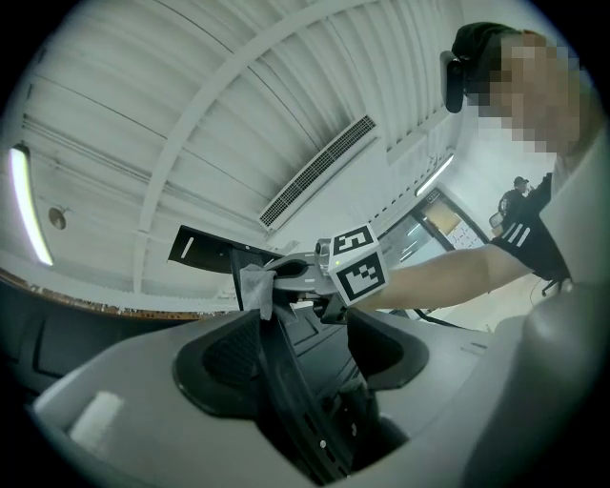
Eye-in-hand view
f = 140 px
| pixel [344, 157] camera distance | 1.15m |
| pixel [417, 245] observed depth | 2.94m |
| true distance pixel [344, 157] to pixel [417, 245] | 3.09m |
| pixel [235, 234] depth (from camera) | 1.70m |
| distance camera to pixel [245, 304] | 0.18m |
